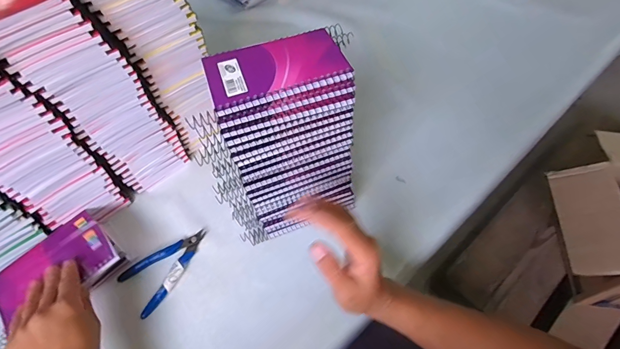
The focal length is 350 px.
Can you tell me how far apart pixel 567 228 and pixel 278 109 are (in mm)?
898

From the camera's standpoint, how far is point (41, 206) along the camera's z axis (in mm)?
426

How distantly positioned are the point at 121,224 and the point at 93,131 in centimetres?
15.2

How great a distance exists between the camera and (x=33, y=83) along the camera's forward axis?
13.62 inches

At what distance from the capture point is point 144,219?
1.683ft

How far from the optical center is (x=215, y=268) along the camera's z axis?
461mm

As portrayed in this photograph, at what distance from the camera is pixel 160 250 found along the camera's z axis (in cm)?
48.1

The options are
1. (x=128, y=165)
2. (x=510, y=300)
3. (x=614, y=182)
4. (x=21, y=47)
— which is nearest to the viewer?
(x=21, y=47)

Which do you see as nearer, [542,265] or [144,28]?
[144,28]

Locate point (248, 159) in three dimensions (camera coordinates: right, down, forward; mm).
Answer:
(-62, -15, 355)

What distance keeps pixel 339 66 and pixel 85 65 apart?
268mm

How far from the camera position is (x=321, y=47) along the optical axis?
0.34 meters

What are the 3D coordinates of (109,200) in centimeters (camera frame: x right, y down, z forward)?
(-28.3, 3.7, 49.3)

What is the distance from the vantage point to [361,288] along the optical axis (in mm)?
324

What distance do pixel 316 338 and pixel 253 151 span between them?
24.7 cm

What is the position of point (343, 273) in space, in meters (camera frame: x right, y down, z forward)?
(0.031, 0.092, 0.323)

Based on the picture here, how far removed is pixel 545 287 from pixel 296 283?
2.887 ft

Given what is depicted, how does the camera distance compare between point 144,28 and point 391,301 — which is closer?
point 391,301

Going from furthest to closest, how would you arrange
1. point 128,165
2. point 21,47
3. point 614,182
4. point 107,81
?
point 614,182, point 128,165, point 107,81, point 21,47

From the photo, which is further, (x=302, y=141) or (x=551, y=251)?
(x=551, y=251)

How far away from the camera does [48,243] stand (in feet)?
1.48

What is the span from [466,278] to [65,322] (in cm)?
98.9

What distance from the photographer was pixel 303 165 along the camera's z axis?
397 millimetres
